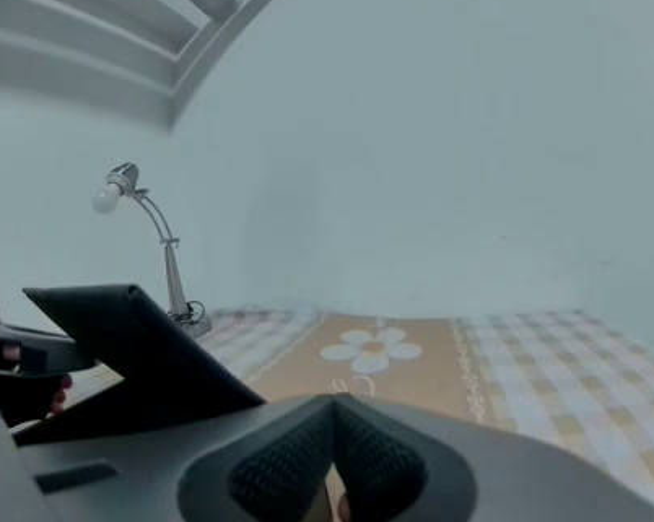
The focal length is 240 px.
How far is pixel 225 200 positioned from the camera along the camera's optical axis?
72.5 centimetres

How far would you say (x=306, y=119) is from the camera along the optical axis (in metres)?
0.607

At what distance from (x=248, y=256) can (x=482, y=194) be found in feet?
2.097

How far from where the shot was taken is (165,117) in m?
0.778

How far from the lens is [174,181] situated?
0.805 meters

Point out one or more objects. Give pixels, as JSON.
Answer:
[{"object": "lid", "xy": [135, 337]}]

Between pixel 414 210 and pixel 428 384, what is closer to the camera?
pixel 428 384

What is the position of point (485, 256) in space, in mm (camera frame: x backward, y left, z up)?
(-492, -356, 14)

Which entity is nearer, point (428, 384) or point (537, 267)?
point (428, 384)

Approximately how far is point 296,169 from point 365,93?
0.866 ft

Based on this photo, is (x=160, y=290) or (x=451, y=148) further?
(x=160, y=290)

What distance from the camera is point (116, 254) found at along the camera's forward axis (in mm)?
622

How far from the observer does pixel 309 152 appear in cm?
61.3

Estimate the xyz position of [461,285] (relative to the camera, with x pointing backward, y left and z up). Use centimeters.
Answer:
(-51.6, -30.8, -5.4)

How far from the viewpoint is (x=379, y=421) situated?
0.075 metres

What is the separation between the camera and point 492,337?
1.275 ft

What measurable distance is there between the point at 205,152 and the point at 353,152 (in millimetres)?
509

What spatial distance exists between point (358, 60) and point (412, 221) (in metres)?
0.451
